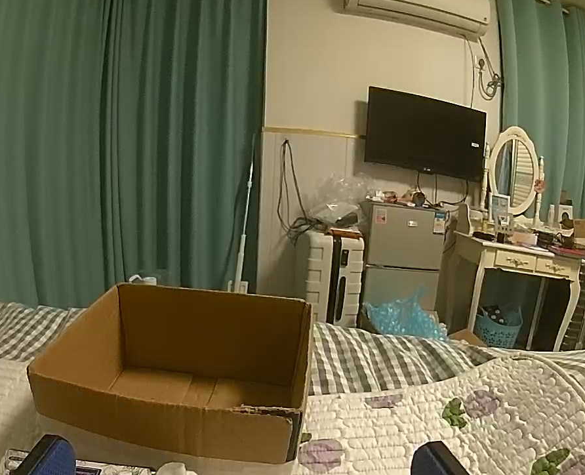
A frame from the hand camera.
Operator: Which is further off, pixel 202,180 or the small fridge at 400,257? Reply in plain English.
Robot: Checking pixel 202,180 against the small fridge at 400,257, the farther from the camera turns out to be pixel 202,180.
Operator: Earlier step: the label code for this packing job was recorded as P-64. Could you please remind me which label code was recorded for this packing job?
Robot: The recorded label code was P-64.
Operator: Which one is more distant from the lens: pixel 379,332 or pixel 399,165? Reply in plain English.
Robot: Checking pixel 379,332 against pixel 399,165, the farther from the camera turns out to be pixel 399,165.
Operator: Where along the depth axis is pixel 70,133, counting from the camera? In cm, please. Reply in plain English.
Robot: The depth of pixel 70,133 is 174 cm.
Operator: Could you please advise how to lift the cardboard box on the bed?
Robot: Grip opposite sides gently.
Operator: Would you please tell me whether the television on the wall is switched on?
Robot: No, its screen is dark.
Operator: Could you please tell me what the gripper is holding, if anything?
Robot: The gripper does not appear to be holding anything.
